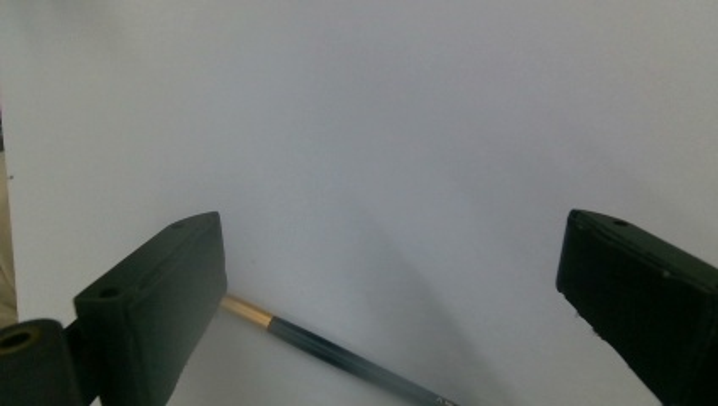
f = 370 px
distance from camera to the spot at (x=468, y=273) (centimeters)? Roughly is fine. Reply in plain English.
The estimated depth of the spot at (x=468, y=273) from the camera is 16 cm.
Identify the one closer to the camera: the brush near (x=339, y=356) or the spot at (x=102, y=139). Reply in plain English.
Of the brush near (x=339, y=356) and the spot at (x=102, y=139), the shallower in depth is the brush near (x=339, y=356).
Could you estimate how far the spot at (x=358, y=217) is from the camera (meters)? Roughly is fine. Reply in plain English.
Relative to the camera, the spot at (x=358, y=217) sits at a depth of 0.18 m.
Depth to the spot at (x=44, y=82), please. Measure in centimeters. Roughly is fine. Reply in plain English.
Seen from the camera, the spot at (x=44, y=82) lies at a depth of 24 cm.
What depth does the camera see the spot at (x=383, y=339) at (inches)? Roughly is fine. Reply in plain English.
Looking through the camera, the spot at (x=383, y=339) is about 6 in away.
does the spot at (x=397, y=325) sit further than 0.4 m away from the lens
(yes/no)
no
